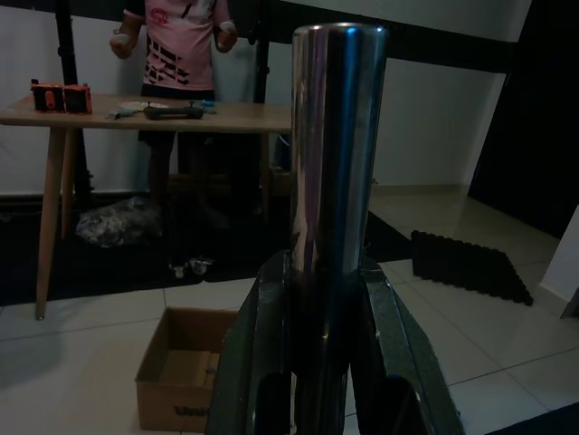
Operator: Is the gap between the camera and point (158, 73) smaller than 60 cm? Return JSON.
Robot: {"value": false}
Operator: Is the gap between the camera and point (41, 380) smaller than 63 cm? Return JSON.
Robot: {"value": false}
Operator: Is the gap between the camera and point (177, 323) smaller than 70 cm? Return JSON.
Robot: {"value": false}
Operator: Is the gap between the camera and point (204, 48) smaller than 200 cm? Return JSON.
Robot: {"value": true}
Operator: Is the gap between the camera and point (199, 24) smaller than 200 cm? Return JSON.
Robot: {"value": true}
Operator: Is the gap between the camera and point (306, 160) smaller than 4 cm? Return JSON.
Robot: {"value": false}
